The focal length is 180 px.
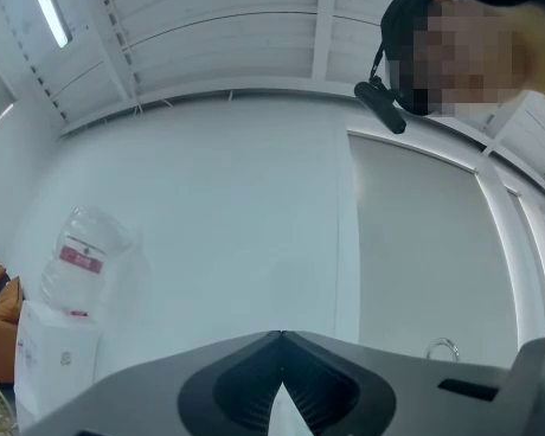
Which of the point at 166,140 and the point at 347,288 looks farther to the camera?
the point at 166,140

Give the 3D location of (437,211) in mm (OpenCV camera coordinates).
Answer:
(1168, -85, 983)

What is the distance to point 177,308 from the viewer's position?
0.604 m

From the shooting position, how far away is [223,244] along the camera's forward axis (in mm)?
744

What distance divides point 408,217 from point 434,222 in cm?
22.6

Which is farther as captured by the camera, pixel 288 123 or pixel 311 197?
pixel 288 123

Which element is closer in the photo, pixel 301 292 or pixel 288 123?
pixel 301 292

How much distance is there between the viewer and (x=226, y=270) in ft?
2.233

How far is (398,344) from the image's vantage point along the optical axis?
23.45 inches

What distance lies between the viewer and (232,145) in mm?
1113

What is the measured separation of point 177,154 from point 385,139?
5.378 ft

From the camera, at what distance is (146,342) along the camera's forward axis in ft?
1.728

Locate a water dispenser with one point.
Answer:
(57, 342)

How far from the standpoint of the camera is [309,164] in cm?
98.6

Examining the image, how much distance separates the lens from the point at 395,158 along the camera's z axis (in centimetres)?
125.8

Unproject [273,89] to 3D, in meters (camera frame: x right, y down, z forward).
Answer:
(-0.010, -1.185, 1.493)

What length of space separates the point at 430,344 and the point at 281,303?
0.826 m

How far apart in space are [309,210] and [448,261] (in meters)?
0.959
